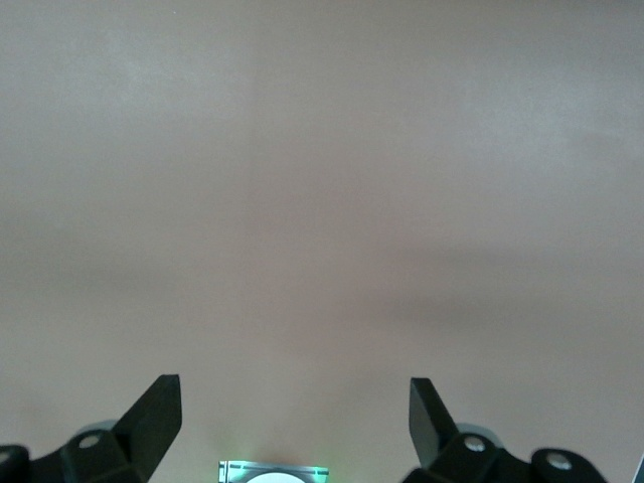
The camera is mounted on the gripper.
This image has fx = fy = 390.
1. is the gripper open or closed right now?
it's open
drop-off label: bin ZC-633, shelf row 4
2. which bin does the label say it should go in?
it should go in bin ZC-633.
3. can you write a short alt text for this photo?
a robot gripper's black fingers in front of a plain, pale greyish-beige surface.
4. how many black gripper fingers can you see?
there are two black fingers.
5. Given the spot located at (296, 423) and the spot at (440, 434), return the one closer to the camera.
The spot at (440, 434).
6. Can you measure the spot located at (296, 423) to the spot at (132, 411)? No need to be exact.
Approx. 25 inches.
